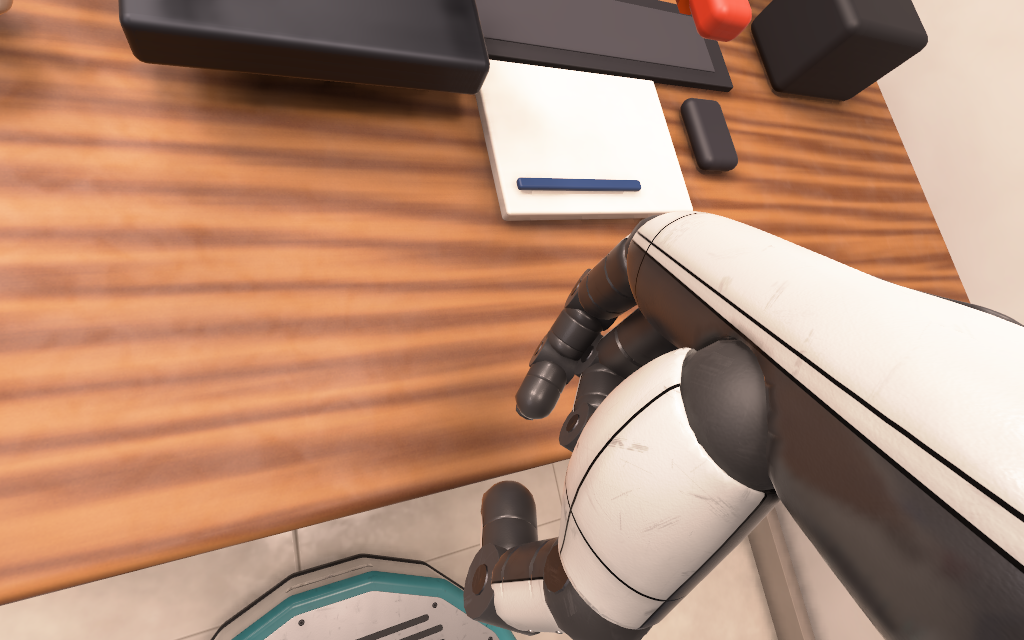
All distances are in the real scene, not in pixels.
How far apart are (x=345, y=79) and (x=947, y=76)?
1.12m

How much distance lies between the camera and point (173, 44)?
331mm

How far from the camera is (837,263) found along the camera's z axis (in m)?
0.10

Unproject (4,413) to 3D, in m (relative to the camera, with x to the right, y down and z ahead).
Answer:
(-0.316, 0.058, 0.303)

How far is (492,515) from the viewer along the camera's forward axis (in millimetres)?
184

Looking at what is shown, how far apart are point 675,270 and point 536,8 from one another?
1.827 ft

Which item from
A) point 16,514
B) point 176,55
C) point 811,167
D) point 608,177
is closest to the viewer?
point 16,514

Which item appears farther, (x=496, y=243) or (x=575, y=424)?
(x=496, y=243)

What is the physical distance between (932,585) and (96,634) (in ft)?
3.93

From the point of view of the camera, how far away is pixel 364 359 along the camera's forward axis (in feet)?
1.30

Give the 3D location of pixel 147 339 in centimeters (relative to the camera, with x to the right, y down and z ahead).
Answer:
(-25.7, 1.4, 34.3)

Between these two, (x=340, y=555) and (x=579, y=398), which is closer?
(x=579, y=398)

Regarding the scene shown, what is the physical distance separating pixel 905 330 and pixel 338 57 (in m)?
0.41

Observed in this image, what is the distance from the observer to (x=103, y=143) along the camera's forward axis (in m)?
0.37

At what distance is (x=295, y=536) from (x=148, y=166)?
839 mm

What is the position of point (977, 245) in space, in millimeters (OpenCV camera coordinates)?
(864, -138, 903)

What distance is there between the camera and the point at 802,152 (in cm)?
71.3

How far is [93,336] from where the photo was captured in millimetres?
331

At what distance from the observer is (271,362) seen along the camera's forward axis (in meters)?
0.37

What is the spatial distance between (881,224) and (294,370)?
0.84 m

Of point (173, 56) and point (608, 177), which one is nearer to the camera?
point (173, 56)

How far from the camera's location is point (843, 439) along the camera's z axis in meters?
0.07

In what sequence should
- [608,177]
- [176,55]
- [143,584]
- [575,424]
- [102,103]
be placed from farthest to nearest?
[143,584]
[608,177]
[102,103]
[176,55]
[575,424]
